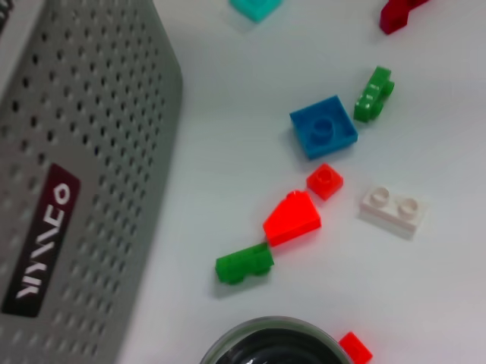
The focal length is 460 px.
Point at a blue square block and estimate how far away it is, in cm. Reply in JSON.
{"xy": [324, 128], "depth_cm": 28.4}
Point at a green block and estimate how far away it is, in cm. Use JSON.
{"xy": [252, 261], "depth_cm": 25.1}
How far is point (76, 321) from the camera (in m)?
0.205
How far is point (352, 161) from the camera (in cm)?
27.9
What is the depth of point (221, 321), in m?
0.255
